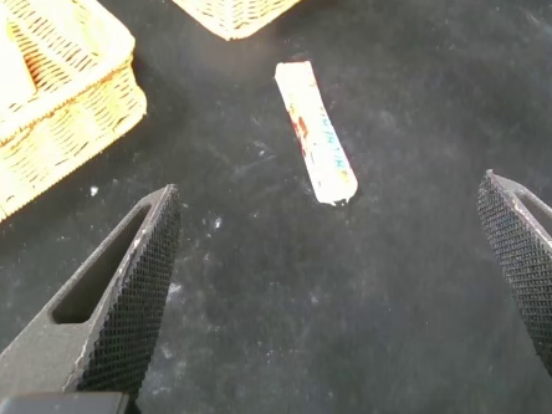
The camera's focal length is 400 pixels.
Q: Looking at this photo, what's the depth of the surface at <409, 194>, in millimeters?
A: 318mm, roughly.
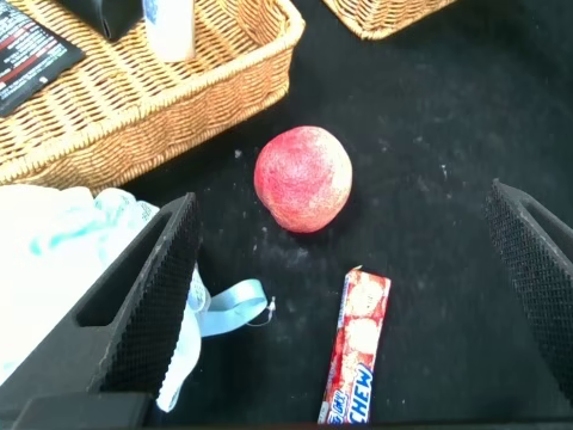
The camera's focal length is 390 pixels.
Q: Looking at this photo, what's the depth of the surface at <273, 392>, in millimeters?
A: 247mm, roughly.
